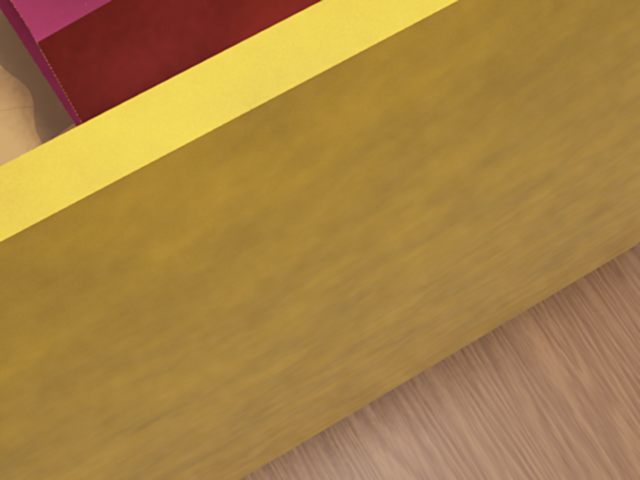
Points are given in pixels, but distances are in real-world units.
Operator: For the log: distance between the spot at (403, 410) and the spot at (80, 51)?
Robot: 97.9 cm.
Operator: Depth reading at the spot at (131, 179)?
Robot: 27.8 cm.
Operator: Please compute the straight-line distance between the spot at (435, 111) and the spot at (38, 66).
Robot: 47.9 cm.
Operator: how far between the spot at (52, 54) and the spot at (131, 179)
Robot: 22.8 cm.
